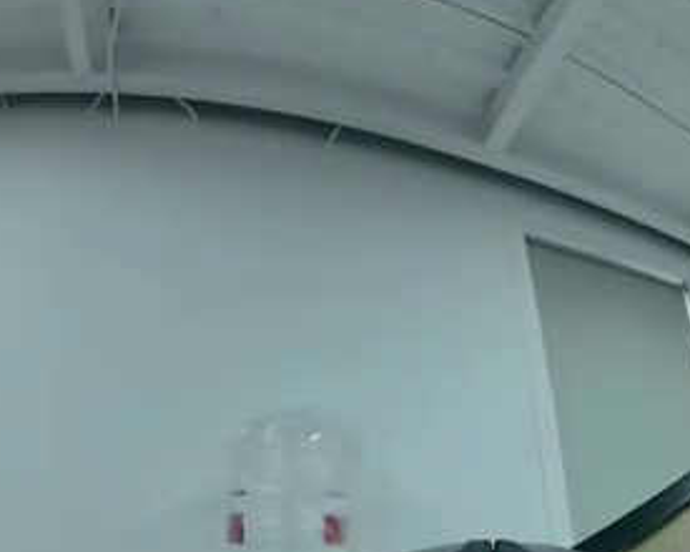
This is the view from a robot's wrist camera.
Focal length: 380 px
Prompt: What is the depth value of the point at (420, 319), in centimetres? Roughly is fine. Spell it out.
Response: one hundred thirty-eight centimetres

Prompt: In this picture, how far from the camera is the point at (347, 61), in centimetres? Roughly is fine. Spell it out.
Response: one hundred eighty centimetres

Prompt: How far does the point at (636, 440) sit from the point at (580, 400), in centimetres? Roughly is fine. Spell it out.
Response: thirty-seven centimetres

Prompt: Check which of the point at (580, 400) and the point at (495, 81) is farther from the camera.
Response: the point at (495, 81)

